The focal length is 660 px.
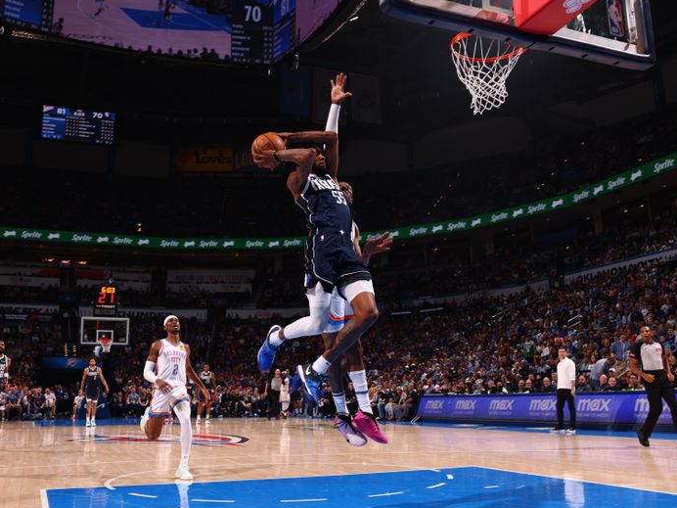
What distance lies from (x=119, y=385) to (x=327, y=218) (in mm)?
23940

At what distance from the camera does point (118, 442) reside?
12.6 m

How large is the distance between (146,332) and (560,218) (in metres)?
21.8

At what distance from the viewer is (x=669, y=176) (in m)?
26.9

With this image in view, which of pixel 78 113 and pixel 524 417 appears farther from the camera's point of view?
pixel 78 113

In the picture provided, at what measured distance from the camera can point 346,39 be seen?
30.5 metres

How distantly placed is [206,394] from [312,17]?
14.6 meters

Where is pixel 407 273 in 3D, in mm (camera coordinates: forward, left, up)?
(37142, -3886, -1102)

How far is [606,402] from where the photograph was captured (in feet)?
48.5

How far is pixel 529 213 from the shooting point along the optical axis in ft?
100

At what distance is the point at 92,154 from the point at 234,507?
38.4m

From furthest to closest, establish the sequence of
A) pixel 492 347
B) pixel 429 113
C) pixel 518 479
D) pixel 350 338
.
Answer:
pixel 429 113 > pixel 492 347 > pixel 518 479 > pixel 350 338

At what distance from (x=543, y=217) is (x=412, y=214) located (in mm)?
7324

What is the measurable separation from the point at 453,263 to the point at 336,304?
31.2 metres

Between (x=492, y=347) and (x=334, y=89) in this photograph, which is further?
(x=492, y=347)

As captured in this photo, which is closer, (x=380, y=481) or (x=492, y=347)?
(x=380, y=481)

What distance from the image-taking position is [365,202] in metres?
39.2

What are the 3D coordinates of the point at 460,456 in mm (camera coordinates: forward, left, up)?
(9577, -1771, -2945)

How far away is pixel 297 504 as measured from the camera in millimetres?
5646

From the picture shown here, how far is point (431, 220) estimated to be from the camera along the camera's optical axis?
34.8 m

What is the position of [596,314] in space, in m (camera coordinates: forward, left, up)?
(21.48, -8.42, -1.98)

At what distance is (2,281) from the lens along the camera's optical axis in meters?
37.3

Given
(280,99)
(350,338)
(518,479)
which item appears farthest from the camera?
(280,99)
